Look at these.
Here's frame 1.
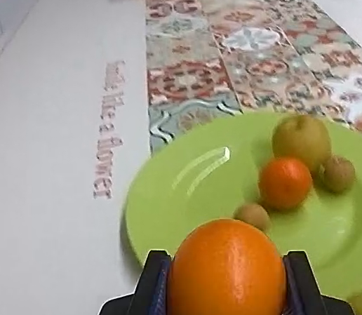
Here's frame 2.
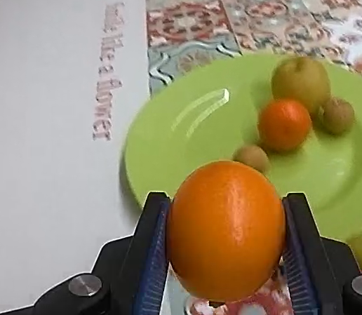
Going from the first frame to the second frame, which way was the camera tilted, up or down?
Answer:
Down
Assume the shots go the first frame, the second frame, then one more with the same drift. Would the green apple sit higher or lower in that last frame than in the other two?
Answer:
Higher
